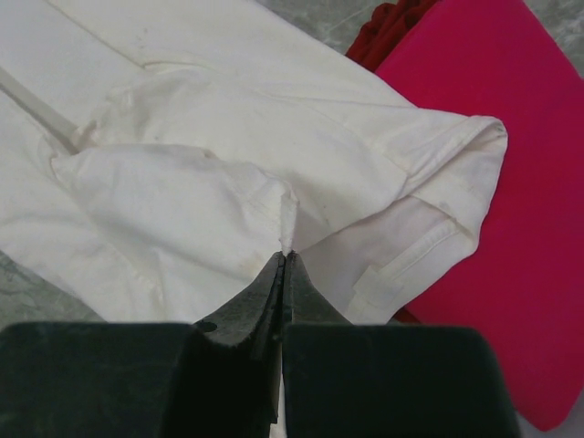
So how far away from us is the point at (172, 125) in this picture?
28.3 cm.
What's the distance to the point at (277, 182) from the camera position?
17.9 cm.
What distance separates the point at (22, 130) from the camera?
26.6 cm.
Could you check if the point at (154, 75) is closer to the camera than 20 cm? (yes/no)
No.
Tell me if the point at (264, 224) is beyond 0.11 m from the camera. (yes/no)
Yes.
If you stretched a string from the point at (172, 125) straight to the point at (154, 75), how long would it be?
4.2 cm.
